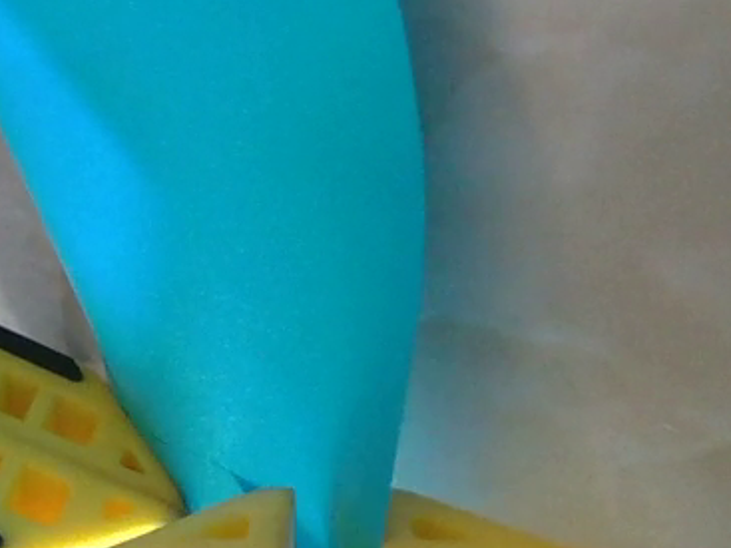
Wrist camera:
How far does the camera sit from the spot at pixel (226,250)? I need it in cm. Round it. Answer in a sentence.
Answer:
Measured from the camera, the spot at pixel (226,250) is 11 cm away.
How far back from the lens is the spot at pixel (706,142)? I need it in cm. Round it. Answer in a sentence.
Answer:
Measured from the camera, the spot at pixel (706,142) is 6 cm away.
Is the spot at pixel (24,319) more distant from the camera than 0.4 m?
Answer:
nope
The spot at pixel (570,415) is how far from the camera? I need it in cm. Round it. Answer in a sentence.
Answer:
The spot at pixel (570,415) lies at roughly 8 cm from the camera.
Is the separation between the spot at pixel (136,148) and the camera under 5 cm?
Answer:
nope
